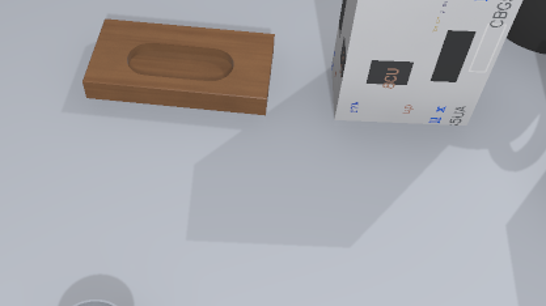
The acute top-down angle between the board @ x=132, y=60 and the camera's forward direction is 89 deg.
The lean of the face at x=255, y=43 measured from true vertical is 90 deg.
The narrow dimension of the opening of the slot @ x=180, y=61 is 26 millimetres.
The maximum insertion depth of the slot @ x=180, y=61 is 7 millimetres.
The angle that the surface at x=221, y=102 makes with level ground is 90 deg.
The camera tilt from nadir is 36 deg.
